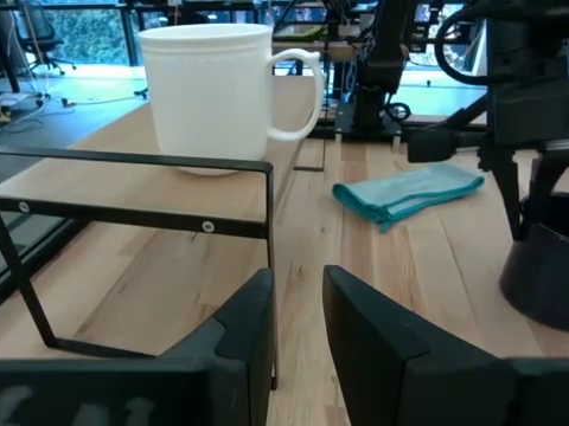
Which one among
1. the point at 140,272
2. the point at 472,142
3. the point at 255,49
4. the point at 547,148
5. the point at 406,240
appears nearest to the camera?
the point at 255,49

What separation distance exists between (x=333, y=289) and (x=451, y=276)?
14.20 inches

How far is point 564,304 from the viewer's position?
331mm

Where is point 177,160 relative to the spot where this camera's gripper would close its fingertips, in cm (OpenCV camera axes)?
(-6.4, -5.0, 10.4)

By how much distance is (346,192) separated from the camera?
1.747 ft

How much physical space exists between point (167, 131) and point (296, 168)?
0.410 meters

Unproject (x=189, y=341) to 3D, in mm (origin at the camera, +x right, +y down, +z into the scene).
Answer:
(-16, 22, 64)

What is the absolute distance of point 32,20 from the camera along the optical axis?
4218 millimetres

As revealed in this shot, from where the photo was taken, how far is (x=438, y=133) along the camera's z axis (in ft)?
1.186

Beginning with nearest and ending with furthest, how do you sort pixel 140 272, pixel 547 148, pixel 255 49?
pixel 255 49, pixel 547 148, pixel 140 272

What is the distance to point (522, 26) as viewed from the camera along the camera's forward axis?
0.312m

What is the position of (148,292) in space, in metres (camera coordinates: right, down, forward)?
(-0.138, 0.081, 0.380)

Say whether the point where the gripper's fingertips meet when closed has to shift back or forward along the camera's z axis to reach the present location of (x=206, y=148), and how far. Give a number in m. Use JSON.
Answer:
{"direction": "forward", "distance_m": 0.146}

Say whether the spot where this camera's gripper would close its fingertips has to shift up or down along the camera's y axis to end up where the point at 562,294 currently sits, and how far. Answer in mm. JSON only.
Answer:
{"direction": "down", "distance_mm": 47}

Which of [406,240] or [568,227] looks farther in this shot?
[406,240]

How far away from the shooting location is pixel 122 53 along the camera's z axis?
14.786 feet

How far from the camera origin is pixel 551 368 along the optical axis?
36 mm

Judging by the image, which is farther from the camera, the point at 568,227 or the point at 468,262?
the point at 468,262

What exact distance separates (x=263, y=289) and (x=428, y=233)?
0.431 meters

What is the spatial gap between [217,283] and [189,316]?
51mm

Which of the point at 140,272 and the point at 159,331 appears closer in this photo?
the point at 159,331

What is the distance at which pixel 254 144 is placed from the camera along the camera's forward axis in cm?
27.9

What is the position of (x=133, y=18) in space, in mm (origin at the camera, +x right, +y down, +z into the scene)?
(-1731, -2229, 4283)

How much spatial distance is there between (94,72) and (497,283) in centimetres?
535.1

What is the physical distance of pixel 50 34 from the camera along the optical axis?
4353mm

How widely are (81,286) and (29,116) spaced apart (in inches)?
163.80

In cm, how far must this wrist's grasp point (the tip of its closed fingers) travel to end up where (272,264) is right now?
12.5
